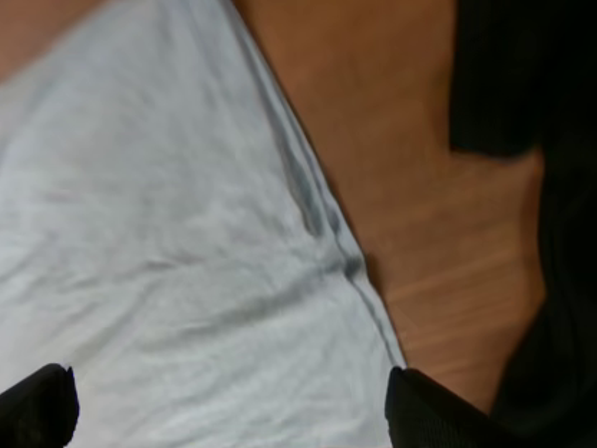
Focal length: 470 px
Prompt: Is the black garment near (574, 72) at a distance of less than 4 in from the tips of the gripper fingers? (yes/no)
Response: no

